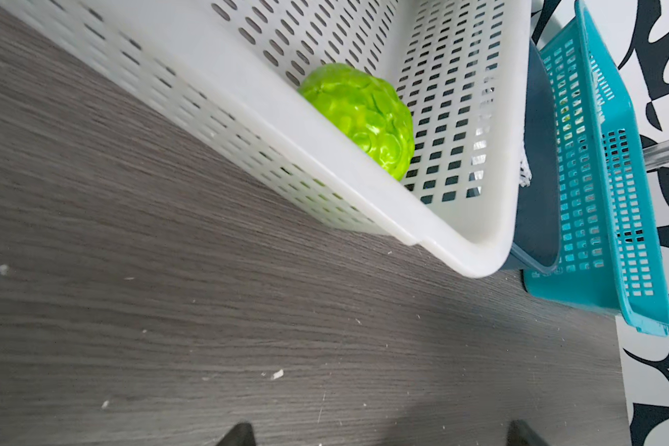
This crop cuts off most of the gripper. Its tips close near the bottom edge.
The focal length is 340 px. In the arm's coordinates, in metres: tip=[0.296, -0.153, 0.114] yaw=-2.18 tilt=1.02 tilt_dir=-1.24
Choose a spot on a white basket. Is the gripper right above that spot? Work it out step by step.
White basket: pixel (208, 35)
Spot straight below the gripper: (233, 408)
Gap right in the picture ≈ -0.059 m
Gap up in the picture ≈ 0.086 m
Picture right, in the arm's axes = (cos(yaw), sin(yaw)) = (cos(-2.18), sin(-2.18)) = (-0.572, -0.820)
Picture up, in the arm's axes = (-sin(yaw), cos(yaw)) = (0.820, -0.572)
Move = gap right · picture right + gap up · picture up = -0.059 · (-0.572, -0.820) + 0.086 · (0.820, -0.572) = (0.104, -0.001) m
New position = tip + move = (0.296, -0.153) + (0.104, -0.001) = (0.400, -0.154) m
Distance to move = √(0.104² + (-0.001)²) = 0.104 m
Lined up (within 0.02 m)? 0.104 ≥ 0.02, so no
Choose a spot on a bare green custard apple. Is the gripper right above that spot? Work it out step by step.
Bare green custard apple: pixel (356, 100)
Spot straight below the gripper: (233, 408)
Gap right in the picture ≈ 0.015 m
Gap up in the picture ≈ 0.131 m
Picture right, in the arm's axes = (cos(yaw), sin(yaw)) = (cos(-2.18), sin(-2.18)) = (-0.572, -0.820)
Picture up, in the arm's axes = (-sin(yaw), cos(yaw)) = (0.820, -0.572)
Move = gap right · picture right + gap up · picture up = 0.015 · (-0.572, -0.820) + 0.131 · (0.820, -0.572) = (0.099, -0.087) m
New position = tip + move = (0.296, -0.153) + (0.099, -0.087) = (0.395, -0.240) m
Distance to move = √(0.099² + (-0.087)²) = 0.132 m
Lined up (within 0.02 m)? 0.132 ≥ 0.02, so no
